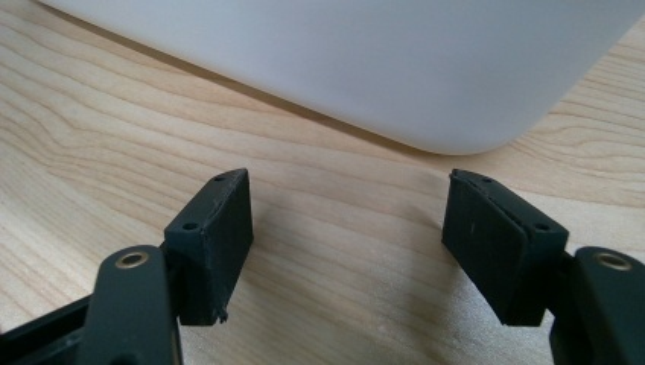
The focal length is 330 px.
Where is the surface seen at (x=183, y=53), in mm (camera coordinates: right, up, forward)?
(-52, 48, 124)

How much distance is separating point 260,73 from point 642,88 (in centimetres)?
15.6

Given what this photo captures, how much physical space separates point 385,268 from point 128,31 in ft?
0.432

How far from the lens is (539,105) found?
0.089 m

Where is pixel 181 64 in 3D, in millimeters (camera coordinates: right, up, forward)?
(-61, 51, 143)

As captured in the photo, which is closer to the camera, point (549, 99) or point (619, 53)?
point (549, 99)

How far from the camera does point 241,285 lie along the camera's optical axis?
9.8cm

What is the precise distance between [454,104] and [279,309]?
2.95 inches

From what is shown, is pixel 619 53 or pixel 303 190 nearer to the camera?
pixel 303 190

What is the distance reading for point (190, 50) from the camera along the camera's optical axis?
0.120 meters

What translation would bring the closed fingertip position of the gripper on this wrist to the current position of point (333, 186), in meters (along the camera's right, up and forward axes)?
(-0.005, 0.005, 0.002)

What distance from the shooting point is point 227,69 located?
11.9 centimetres

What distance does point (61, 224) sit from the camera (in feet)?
0.351

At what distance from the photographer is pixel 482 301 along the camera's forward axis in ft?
0.313

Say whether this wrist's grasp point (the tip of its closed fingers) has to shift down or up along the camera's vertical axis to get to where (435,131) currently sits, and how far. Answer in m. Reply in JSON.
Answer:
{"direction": "up", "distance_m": 0.022}

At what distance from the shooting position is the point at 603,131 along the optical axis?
0.126 metres

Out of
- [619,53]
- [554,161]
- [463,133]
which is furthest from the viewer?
[619,53]

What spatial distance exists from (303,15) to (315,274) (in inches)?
2.83

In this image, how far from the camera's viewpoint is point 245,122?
12.7cm

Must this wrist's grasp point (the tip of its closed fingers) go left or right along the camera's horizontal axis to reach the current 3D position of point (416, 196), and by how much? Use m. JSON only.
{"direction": "right", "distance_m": 0.023}

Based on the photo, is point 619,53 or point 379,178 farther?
point 619,53

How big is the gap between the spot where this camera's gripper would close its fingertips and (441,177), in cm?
3.4

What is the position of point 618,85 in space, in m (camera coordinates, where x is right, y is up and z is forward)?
(0.124, 0.040, 0.138)

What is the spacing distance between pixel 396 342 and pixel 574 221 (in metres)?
0.072

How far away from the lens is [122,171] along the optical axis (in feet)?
0.383

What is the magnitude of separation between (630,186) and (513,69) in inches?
3.16

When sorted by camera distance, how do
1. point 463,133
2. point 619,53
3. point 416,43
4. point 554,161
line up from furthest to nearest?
1. point 619,53
2. point 554,161
3. point 463,133
4. point 416,43
